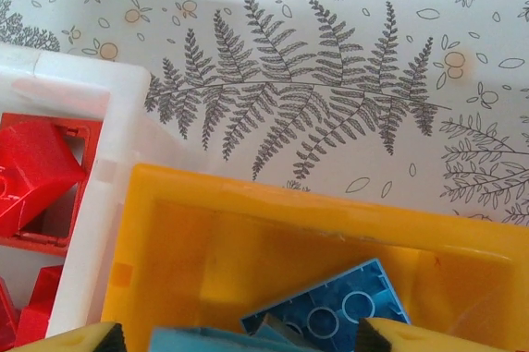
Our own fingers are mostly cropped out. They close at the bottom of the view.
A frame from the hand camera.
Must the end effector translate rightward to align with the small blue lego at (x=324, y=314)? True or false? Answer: True
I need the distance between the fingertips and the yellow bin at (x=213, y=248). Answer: 87 mm
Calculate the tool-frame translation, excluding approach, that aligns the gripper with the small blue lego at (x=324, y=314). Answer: Right by 36 mm, then down by 35 mm
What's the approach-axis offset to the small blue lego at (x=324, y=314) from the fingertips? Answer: 46 mm
